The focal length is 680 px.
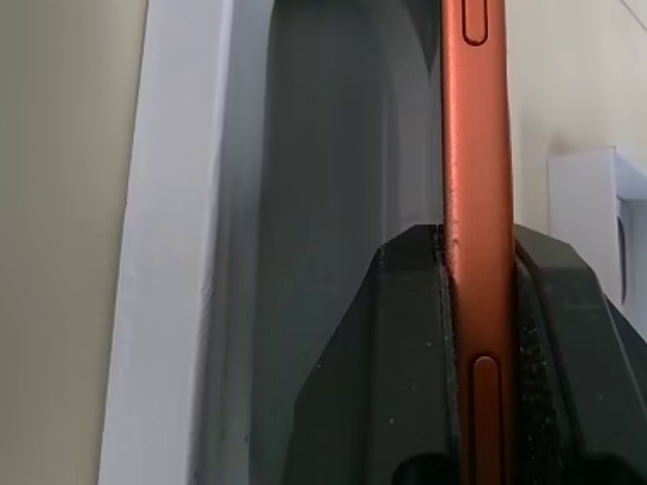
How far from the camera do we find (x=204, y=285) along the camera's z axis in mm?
94

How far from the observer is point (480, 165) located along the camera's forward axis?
0.254 feet

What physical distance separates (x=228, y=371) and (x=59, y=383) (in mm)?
23

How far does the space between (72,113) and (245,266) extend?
0.034m

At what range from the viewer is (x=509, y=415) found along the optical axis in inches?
2.85

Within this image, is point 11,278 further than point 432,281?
Yes

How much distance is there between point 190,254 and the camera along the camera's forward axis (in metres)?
0.096

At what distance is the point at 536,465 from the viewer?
0.065 meters

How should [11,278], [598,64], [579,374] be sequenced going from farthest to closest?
[598,64], [11,278], [579,374]

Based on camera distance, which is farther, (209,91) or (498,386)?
(209,91)

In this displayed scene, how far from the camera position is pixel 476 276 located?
2.96 inches

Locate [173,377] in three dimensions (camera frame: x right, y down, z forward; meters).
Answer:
(-0.020, 0.018, 0.095)

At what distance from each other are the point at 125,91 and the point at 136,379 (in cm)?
4.3

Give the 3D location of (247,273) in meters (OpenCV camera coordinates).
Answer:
(-0.011, 0.005, 0.108)

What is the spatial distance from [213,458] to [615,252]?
0.620 feet

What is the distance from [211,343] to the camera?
0.315 ft

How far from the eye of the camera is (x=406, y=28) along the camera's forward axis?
0.499ft

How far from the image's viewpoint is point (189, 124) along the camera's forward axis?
0.101 metres

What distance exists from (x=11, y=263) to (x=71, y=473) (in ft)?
0.097

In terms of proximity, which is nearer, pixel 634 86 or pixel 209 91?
pixel 209 91

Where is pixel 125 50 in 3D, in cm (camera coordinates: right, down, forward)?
(-3.1, -3.0, 10.7)

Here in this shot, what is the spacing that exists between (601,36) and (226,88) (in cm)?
26.7

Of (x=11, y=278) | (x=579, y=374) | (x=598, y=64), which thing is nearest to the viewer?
(x=579, y=374)
